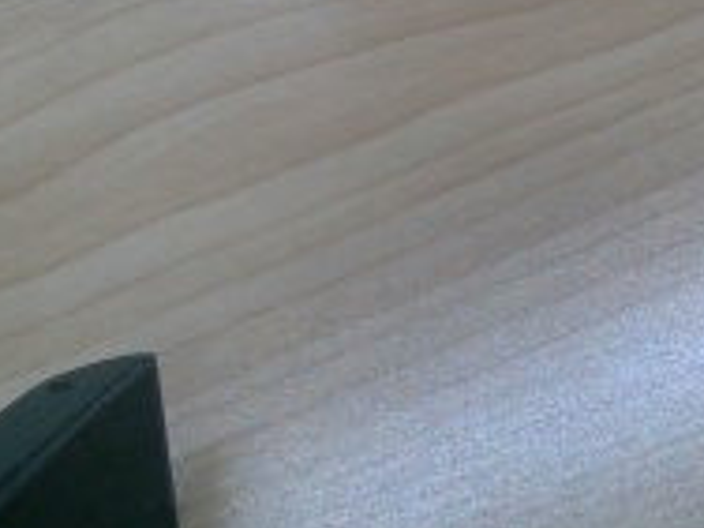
From the lens, point 35,256 is about 5 inches away.
From the lens, point 338,383 is about 4 inches away.
From the lens, point 458,469 is about 4 inches away.
Looking through the camera, point 35,454 is about 3 inches away.
